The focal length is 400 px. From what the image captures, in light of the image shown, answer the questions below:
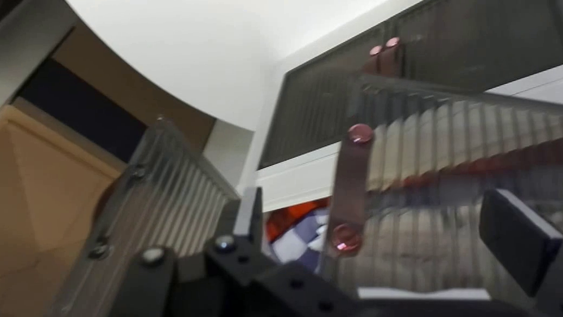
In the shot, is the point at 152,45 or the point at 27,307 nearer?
the point at 152,45

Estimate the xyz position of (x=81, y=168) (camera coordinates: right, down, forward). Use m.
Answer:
(-0.600, 0.029, 1.216)

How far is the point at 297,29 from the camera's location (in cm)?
67.0

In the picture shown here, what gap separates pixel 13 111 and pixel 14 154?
0.404 ft

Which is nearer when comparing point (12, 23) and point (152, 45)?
point (152, 45)

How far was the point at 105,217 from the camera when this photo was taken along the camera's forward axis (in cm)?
33.7

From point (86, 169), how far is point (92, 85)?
0.26 metres

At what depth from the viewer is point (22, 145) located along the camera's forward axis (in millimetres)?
1150

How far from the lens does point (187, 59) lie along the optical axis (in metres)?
0.78

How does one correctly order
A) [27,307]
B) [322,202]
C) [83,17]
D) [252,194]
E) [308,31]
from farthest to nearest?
[27,307], [83,17], [308,31], [322,202], [252,194]

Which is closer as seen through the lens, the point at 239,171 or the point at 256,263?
the point at 256,263

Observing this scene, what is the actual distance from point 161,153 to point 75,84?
0.95 metres

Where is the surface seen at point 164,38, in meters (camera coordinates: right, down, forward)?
(-0.218, -0.224, 0.752)

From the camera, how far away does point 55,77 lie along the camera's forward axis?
116.5cm

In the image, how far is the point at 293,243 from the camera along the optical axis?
0.56 metres

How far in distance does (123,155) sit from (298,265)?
122.7cm

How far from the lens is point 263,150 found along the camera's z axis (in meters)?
0.59

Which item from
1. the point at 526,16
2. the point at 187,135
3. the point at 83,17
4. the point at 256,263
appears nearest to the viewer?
the point at 256,263

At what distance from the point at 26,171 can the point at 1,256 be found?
0.24 meters

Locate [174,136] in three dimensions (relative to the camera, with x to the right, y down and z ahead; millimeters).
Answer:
(-114, -23, 426)

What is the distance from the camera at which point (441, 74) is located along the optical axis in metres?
0.42

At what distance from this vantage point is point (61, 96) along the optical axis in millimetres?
1164

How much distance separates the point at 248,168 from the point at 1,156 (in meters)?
0.89
